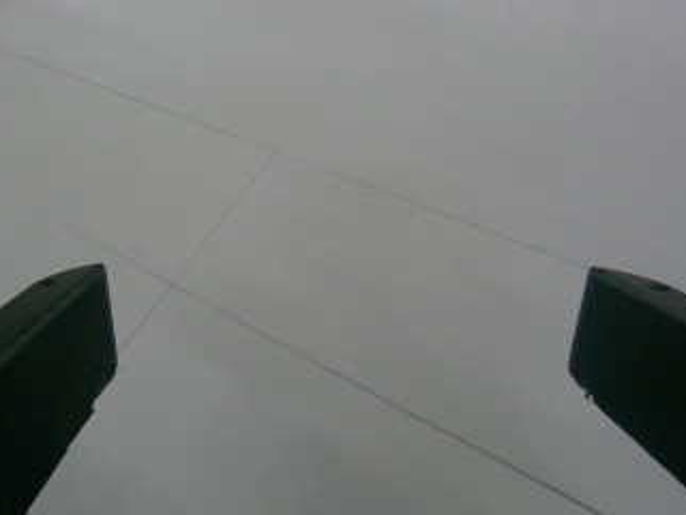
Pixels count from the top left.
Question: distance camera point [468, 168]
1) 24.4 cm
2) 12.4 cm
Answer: 1)

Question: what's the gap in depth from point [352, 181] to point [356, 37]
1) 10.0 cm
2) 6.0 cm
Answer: 2)

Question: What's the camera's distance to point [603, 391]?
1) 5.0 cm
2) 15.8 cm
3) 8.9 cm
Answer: 3)

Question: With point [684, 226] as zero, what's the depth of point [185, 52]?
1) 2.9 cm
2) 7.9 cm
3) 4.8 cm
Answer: 2)

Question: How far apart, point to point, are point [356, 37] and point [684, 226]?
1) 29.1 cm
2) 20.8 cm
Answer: 2)

